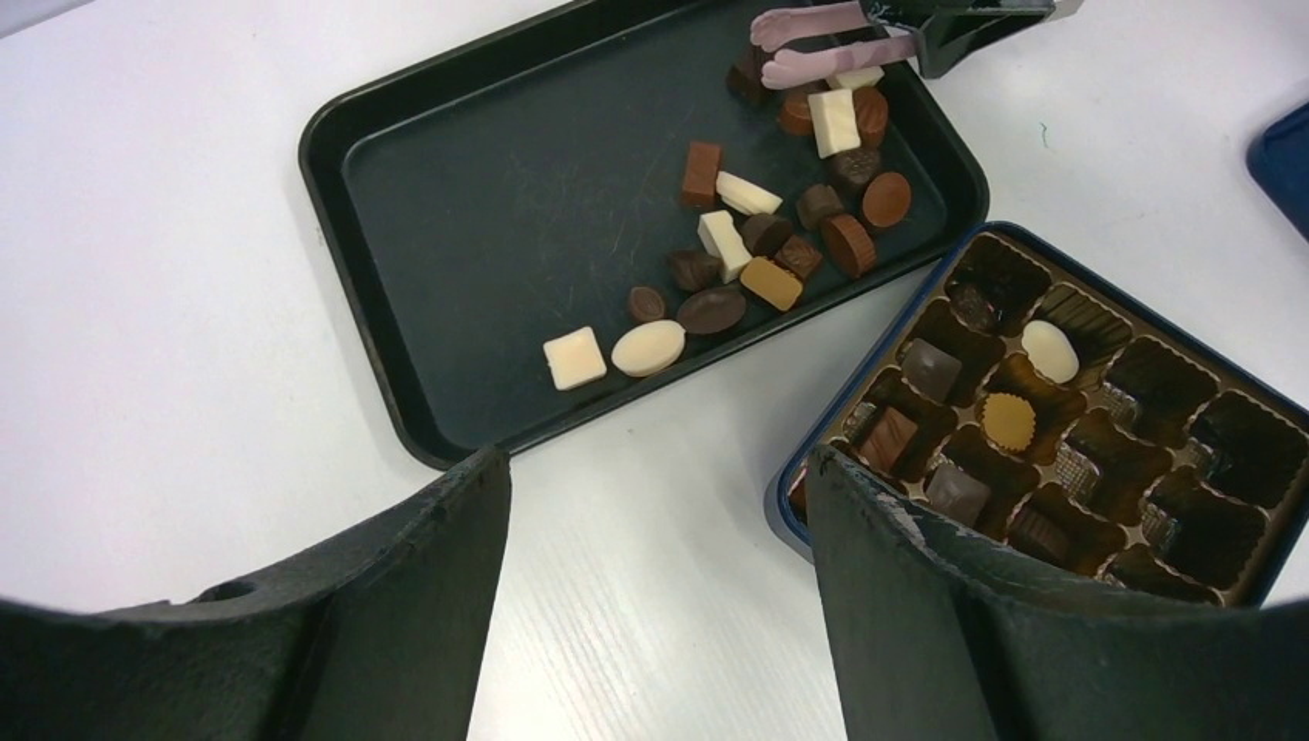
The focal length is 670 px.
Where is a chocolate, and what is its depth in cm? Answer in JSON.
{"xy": [710, 312], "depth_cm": 35.2}
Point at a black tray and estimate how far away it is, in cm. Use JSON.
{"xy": [493, 162], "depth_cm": 40.0}
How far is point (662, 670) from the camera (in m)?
0.32
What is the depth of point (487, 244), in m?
0.39
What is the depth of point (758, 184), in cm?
39.0
